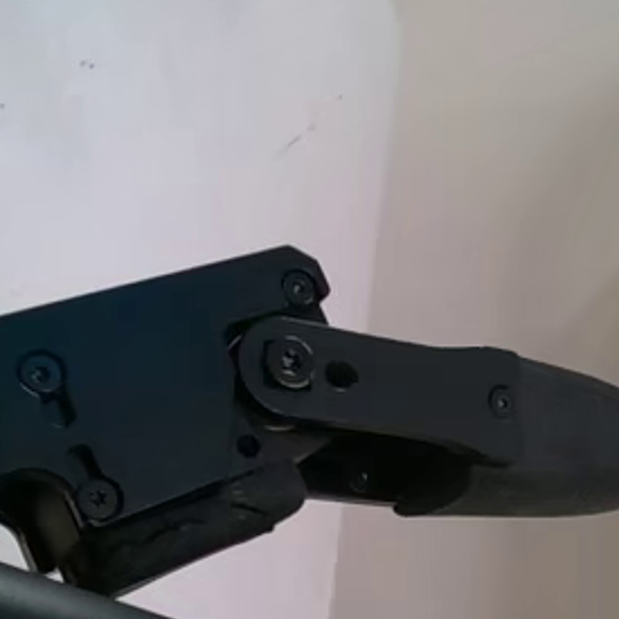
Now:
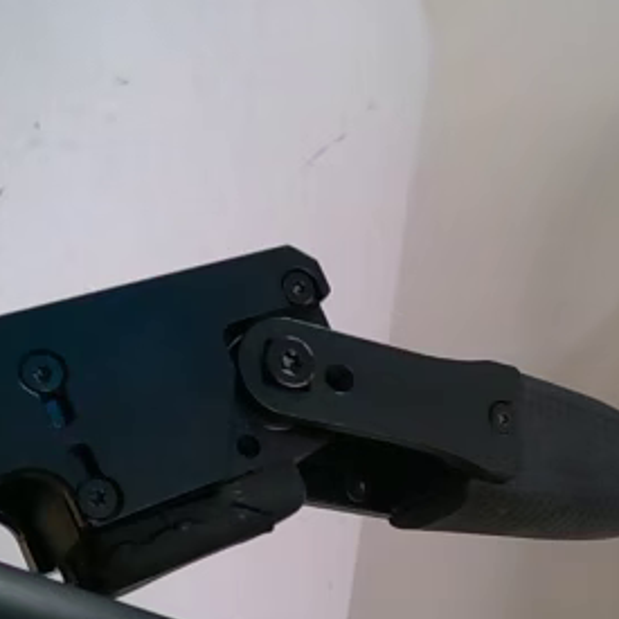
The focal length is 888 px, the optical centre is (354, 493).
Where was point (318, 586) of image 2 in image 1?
[303, 578]
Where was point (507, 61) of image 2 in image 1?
[478, 54]
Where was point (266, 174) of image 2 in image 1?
[238, 163]
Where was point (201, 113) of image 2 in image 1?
[169, 101]
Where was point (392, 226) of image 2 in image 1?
[368, 218]
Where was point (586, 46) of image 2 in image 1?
[556, 37]
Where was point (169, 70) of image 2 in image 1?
[136, 57]
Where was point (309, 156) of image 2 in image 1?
[281, 146]
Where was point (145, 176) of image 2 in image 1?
[113, 162]
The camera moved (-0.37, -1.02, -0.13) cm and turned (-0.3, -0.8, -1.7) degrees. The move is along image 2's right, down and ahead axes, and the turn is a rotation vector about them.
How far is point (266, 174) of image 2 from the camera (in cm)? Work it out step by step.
Match in image 1: (238, 163)
Lens distortion: small
Without the rotation = (238, 163) rotated by (0.3, 0.8, 1.7) degrees = (260, 155)
Disparity in y = 155 - 174 = -19 px
Pixels from centre = 155 - 493 = -338 px
Depth = (focal length * move down - pixels from centre * move ahead) / disparity = (888 * (-1.02) - (-338) * (-0.13)) / (-19) = (-905.76 - 43.94) / (-19) = -949.7 / (-19) = 50.0 cm
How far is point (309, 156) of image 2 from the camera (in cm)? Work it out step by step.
Match in image 1: (281, 146)
Lens distortion: small
Without the rotation = (281, 146) rotated by (0.3, 0.8, 1.7) degrees = (304, 139)
Disparity in y = 139 - 156 = -17 px
Pixels from centre = 139 - 493 = -354 px
Depth = (focal length * move down - pixels from centre * move ahead) / disparity = (888 * (-1.02) - (-354) * (-0.13)) / (-17) = (-905.76 - 46.02) / (-17) = -951.78 / (-17) = 56.0 cm
